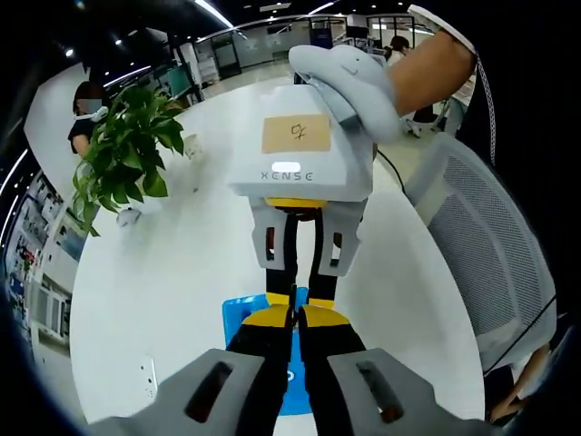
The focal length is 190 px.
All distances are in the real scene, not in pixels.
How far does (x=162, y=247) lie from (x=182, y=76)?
1.468 m

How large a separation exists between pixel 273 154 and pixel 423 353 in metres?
0.320

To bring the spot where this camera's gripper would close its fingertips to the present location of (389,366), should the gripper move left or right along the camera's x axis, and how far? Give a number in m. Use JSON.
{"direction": "right", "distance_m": 0.029}

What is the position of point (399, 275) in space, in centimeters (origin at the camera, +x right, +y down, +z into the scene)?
(17.0, 9.1, 26.5)

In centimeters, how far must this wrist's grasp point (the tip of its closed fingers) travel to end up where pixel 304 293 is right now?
12.2

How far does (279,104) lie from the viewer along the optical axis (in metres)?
0.069

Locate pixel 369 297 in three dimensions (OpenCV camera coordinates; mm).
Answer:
(113, 118, 256)

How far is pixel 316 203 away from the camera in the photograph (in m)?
0.085

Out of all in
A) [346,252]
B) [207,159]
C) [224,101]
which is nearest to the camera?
[346,252]

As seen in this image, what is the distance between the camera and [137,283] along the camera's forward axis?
32.1cm

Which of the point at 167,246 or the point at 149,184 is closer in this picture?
the point at 149,184

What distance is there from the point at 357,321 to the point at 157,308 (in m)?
0.371

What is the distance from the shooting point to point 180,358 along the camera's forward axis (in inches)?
8.74

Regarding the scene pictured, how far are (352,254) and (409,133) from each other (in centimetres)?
226.7

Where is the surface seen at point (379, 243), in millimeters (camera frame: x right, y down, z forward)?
(147, 43, 305)

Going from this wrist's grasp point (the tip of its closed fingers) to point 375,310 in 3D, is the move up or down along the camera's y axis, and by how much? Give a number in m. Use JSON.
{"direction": "down", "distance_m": 0.076}

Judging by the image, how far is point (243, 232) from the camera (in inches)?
14.32

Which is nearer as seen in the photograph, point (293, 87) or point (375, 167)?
point (293, 87)

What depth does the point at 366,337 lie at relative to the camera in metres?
0.221

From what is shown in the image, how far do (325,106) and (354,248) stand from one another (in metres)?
0.098

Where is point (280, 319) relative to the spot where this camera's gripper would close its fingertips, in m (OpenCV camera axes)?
(-0.010, -0.006, -0.025)

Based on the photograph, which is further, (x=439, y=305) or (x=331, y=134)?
(x=439, y=305)

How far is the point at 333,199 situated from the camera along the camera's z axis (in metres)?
0.073

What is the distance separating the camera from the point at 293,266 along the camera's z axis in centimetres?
15.3

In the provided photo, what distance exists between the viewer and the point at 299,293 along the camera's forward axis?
235 millimetres

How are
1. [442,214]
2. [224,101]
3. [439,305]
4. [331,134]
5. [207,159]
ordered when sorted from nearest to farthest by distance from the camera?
[331,134]
[439,305]
[442,214]
[207,159]
[224,101]

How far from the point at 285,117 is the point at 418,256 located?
31.9 cm
